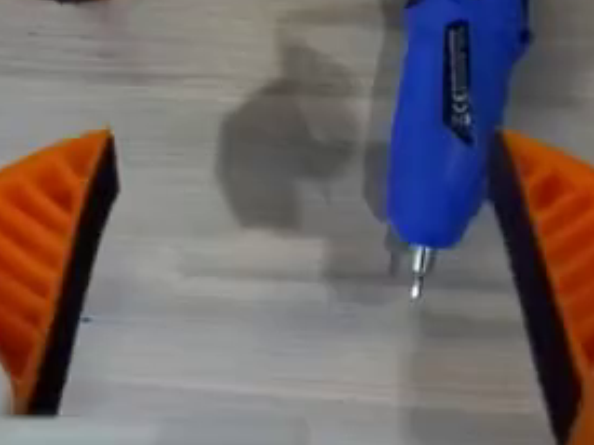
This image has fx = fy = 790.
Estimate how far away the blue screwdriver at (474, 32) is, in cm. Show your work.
True size: about 5.1 cm
Endpoints: (407, 25), (527, 39)
Size in the image = sqrt((527 - 407)^2 + (39 - 25)^2) = 121 px
Distance = focal length * true size / size in the image = 790 * 5.1 / 121 = 33.3 cm
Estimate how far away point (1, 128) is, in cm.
38.1
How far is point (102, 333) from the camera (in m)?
0.387
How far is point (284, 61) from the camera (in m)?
0.371
